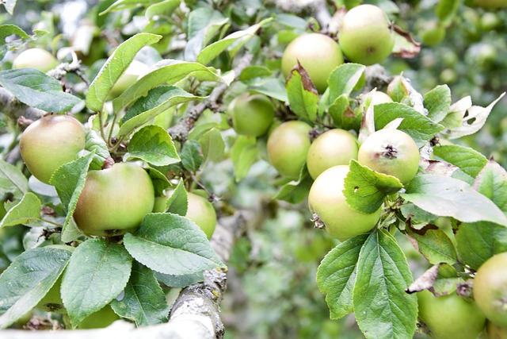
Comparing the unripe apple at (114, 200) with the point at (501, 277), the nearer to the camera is the point at (501, 277).
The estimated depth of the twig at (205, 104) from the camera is 0.72 meters.
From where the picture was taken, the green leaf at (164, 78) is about 0.57 meters away.
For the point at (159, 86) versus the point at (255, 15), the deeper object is the point at (255, 15).
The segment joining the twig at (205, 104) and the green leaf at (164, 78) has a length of 0.15 meters.
